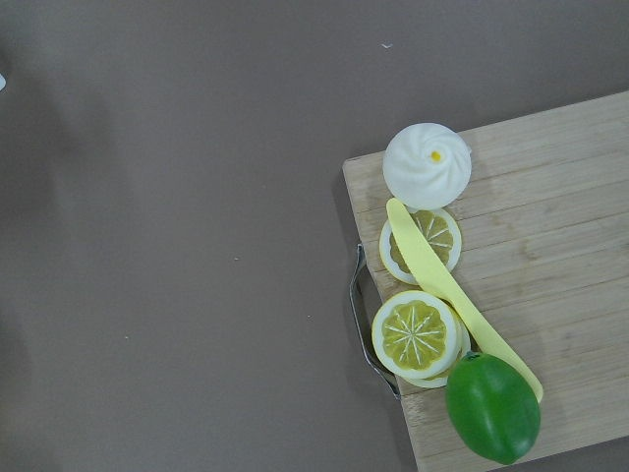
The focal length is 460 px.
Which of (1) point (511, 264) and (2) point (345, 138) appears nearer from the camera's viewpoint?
(1) point (511, 264)

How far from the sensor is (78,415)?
34.5 cm

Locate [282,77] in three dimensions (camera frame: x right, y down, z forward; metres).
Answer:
(-0.025, -0.127, 0.358)

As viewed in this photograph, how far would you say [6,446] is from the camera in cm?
34.5

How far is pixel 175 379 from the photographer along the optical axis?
345mm

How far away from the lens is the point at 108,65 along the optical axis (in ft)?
1.190

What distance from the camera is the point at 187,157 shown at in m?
0.356

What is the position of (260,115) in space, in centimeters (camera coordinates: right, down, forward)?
(-4.2, -9.6, 35.7)

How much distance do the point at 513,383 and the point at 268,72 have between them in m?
0.282

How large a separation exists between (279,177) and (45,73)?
0.677ft

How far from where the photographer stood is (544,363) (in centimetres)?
32.6

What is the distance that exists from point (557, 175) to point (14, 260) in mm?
417

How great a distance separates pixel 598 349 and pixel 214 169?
0.312 m

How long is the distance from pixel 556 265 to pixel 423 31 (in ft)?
0.669

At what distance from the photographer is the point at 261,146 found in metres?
0.355

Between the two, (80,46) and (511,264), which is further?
(80,46)

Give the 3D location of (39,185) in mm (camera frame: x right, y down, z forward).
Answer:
(-216, -42, 358)

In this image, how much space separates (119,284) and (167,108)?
0.142 metres

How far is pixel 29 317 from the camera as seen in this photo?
351 mm

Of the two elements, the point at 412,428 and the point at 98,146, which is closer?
the point at 412,428

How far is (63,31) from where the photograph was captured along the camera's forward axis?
36.6cm
